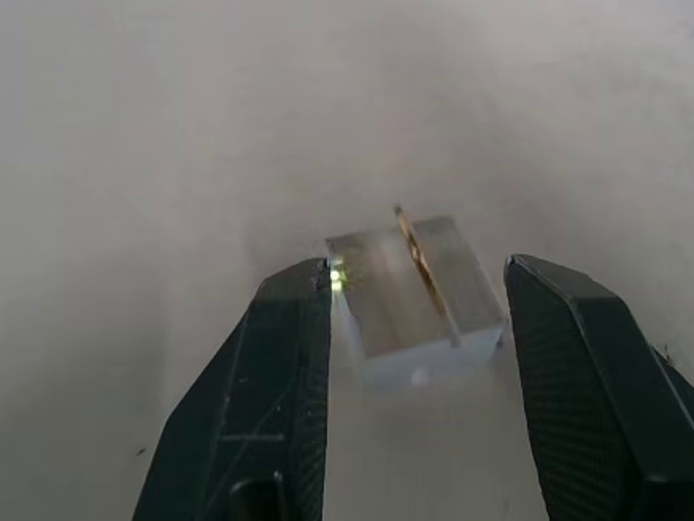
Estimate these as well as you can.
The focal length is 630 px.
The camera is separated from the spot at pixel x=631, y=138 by 7 inches.
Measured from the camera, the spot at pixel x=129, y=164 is 6 inches away.
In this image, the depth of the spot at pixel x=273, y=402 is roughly 3 inches.
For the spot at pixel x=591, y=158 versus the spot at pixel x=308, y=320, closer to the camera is the spot at pixel x=308, y=320.
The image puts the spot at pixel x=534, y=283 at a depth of 4 inches.
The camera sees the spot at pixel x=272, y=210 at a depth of 6 inches.
